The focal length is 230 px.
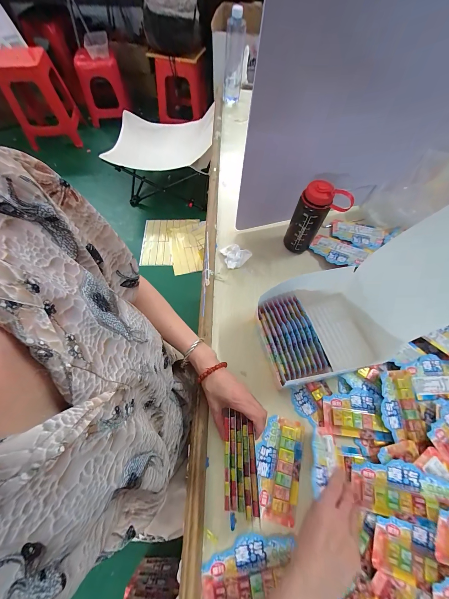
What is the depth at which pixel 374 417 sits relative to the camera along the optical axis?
1.352ft

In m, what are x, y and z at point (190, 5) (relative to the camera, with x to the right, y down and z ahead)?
(-0.231, -1.996, 1.572)

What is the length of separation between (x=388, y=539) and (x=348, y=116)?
65.4 centimetres

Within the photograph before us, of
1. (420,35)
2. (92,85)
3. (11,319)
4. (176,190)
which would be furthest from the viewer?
(92,85)

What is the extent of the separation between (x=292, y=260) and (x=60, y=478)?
55.6 cm

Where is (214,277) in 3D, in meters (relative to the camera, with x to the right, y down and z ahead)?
(-0.025, -0.053, 0.548)

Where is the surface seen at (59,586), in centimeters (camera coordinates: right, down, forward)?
(-12.4, 21.5, 17.3)

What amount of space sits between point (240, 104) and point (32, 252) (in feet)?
3.206

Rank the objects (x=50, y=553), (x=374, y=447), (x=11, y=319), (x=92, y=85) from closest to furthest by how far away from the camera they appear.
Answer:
(x=11, y=319) < (x=50, y=553) < (x=374, y=447) < (x=92, y=85)

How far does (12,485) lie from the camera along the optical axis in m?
0.125

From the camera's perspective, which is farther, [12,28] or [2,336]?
[12,28]

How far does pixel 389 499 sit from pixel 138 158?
6.049 ft

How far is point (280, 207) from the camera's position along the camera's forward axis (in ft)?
2.656

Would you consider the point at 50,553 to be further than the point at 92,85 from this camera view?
No

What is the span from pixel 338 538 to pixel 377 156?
683 mm

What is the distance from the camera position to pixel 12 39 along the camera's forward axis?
155.7 cm

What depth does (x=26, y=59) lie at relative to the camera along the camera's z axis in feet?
5.301

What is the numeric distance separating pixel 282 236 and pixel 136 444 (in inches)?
21.61

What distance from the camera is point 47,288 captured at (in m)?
0.170

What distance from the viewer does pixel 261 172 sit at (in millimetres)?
711

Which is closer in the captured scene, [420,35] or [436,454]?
[420,35]

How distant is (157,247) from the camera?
1.413 m

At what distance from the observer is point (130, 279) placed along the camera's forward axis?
0.345m
